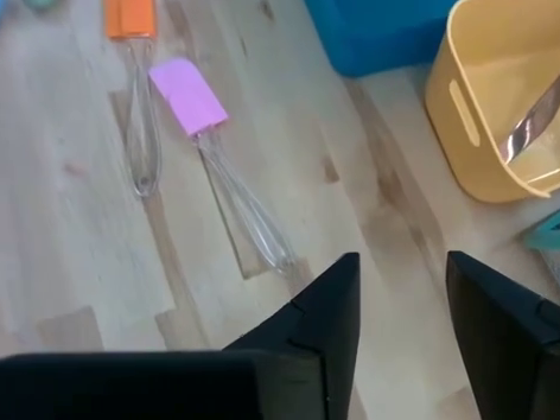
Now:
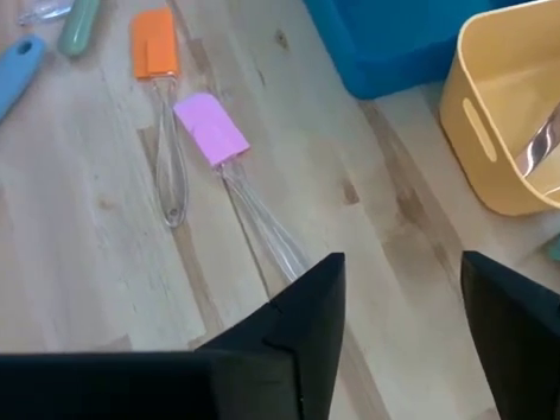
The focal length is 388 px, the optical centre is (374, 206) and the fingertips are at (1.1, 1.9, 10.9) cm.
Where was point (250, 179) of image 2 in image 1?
[227, 151]
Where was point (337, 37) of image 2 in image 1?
[325, 9]
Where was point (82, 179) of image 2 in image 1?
[46, 141]
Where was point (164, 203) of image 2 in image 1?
[135, 171]
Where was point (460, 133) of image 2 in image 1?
[445, 117]
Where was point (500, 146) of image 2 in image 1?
[484, 131]
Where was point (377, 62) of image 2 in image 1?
[365, 37]
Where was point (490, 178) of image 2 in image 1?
[472, 163]
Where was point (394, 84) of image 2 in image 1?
[381, 63]
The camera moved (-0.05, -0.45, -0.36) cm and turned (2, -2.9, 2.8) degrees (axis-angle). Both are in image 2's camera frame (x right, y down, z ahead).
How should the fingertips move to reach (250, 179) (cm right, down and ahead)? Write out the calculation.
Same point in image 1: (227, 151)
Lens distortion: small
With the camera's turn undone = (227, 151) rotated by (-2, 2.9, -2.8) degrees = (247, 172)
Parallax in y = 172 - 179 = -7 px, too small to triangulate
Depth by eye: about 28.4 cm
Right of the camera = (x - centre x) * depth / focal length = (250 - 374) * 28.4 / 388 = -9.1 cm
Down from the camera = (y - centre y) * depth / focal length = (179 - 206) * 28.4 / 388 = -2.0 cm
From the fingertips = (right, down, depth) - fingertips = (-9.1, -2.0, 28.4) - (1.1, 1.9, 10.9) = (-10.2, -3.9, 17.5) cm
Would closing now pinch that exact spot? no
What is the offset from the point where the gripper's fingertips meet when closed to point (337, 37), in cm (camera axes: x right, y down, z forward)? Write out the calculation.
Same point in image 1: (325, 9)
Lens distortion: small
With the camera's turn undone = (325, 9) rotated by (-2, 2.9, -2.8) degrees = (336, 29)
Parallax in y = 29 - 37 = -8 px, too small to triangulate
Depth by eye: about 27.8 cm
Right of the camera = (x - centre x) * depth / focal length = (337 - 374) * 27.8 / 388 = -2.7 cm
Down from the camera = (y - centre y) * depth / focal length = (37 - 206) * 27.8 / 388 = -12.1 cm
From the fingertips = (right, down, depth) - fingertips = (-2.7, -12.1, 27.8) - (1.1, 1.9, 10.9) = (-3.8, -14.0, 16.9) cm
Would closing now pinch that exact spot? no
